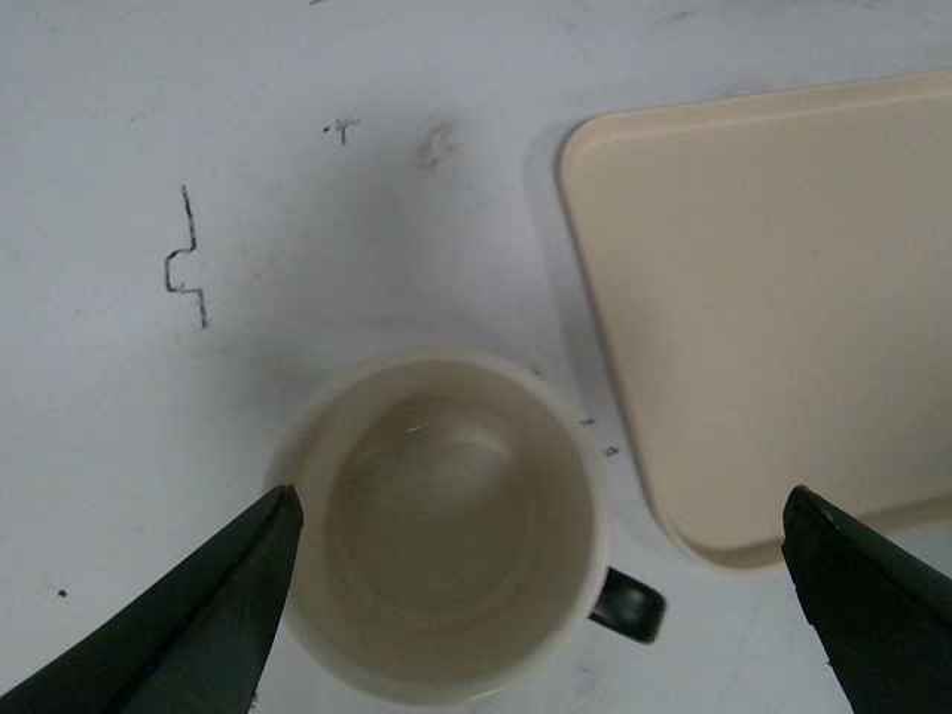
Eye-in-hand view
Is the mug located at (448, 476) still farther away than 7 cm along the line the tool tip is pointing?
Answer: yes
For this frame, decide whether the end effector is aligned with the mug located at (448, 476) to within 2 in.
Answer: no
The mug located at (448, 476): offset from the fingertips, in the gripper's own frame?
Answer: left by 2.0 cm, down by 9.2 cm, forward by 11.1 cm
